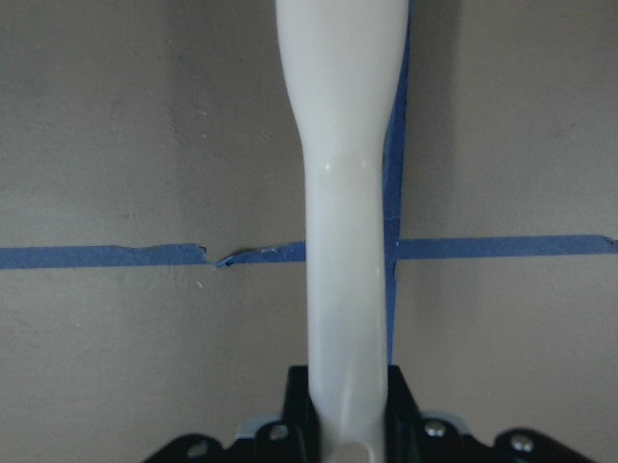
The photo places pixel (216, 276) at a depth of 8.1 inches.
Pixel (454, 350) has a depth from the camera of 8.9 inches.
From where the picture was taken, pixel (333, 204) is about 5.1 inches away.
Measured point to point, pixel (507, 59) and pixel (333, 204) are 4.4 inches apart.
